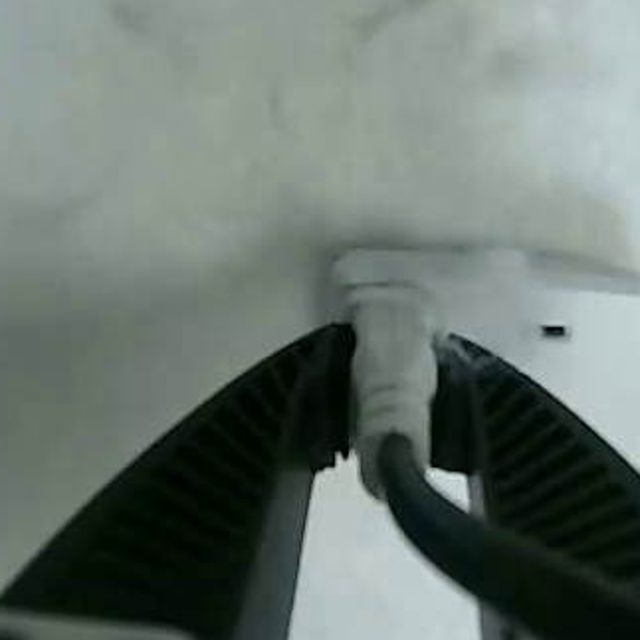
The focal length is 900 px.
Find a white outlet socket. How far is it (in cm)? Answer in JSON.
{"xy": [547, 318], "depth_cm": 13.6}
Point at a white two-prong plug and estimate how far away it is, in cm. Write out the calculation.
Pixel: (387, 383)
Endpoints: (354, 394), (435, 389)
Apparent size = sqrt((435 - 354)**2 + (394 - 389)**2) = 81 px
Actual size ~ 1.1 cm
Distance from the camera = focal length * actual size / apparent size = 900 * 1.1 / 81 = 12.2 cm
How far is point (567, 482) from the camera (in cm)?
10.2
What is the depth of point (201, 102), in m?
0.13
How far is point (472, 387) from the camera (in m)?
0.12
